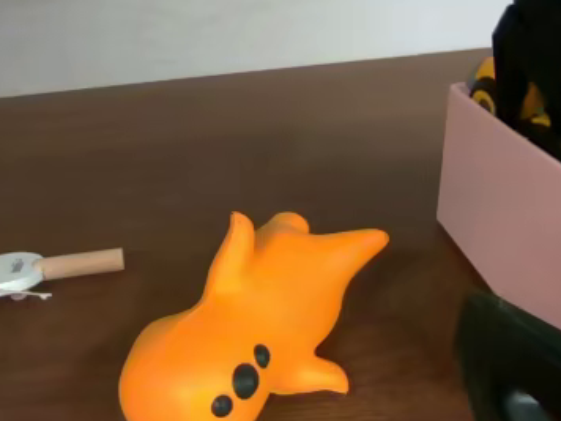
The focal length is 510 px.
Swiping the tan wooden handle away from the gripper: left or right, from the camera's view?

left

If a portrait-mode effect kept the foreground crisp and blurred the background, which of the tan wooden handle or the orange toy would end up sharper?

the orange toy

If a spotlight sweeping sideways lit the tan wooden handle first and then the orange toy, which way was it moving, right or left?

right

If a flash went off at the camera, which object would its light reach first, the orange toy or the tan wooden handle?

the orange toy

